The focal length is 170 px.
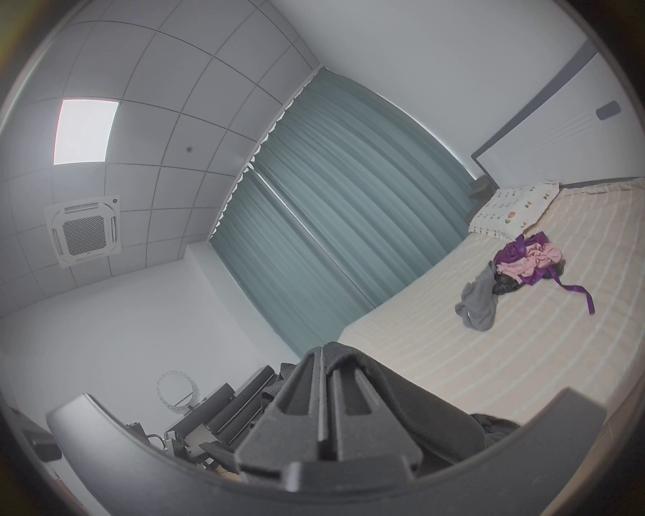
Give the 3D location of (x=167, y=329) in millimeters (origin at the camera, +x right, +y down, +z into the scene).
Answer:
(-2219, 1012, 1875)

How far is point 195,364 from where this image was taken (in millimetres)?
1848

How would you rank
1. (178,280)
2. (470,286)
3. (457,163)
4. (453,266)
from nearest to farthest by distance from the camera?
(470,286)
(453,266)
(457,163)
(178,280)

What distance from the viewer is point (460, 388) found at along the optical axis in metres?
0.351

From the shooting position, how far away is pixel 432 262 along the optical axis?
1611mm

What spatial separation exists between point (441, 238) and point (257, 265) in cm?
242.0

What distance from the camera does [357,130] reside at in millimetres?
1604

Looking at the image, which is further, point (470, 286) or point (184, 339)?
point (184, 339)

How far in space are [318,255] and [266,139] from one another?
5.783 feet

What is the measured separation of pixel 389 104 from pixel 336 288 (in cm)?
218.9

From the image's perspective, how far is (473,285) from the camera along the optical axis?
53.3 centimetres

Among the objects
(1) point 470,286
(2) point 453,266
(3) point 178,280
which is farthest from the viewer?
(3) point 178,280

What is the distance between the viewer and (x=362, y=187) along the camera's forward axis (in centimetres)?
173.3

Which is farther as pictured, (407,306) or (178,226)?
(178,226)

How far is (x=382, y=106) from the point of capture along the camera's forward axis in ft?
4.698

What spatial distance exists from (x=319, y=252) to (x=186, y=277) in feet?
7.896

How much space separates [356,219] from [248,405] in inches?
104.43

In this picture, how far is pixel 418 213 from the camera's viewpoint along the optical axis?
1.573 meters

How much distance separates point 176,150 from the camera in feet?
4.294

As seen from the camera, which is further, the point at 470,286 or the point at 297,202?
the point at 297,202

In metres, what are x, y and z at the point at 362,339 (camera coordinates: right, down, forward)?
(0.307, 0.608, 1.213)

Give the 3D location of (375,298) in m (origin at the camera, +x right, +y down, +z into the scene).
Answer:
(0.620, 0.465, 1.931)

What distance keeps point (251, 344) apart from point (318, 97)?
3.480 metres
